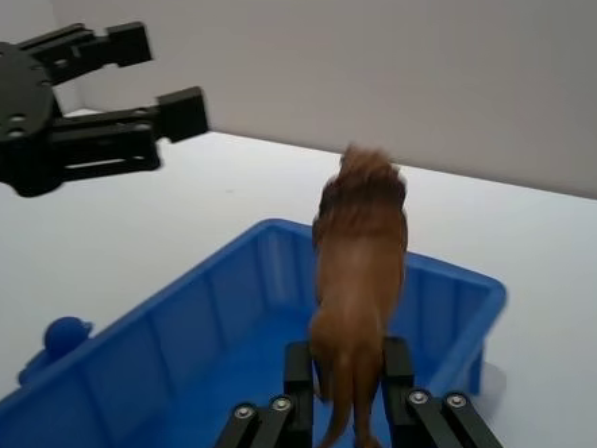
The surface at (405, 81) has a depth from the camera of 56 cm.
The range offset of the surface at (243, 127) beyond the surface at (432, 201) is 20 cm.
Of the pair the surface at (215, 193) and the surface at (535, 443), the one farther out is the surface at (215, 193).
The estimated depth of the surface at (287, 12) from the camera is 60 cm.
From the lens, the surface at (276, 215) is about 53 cm away.
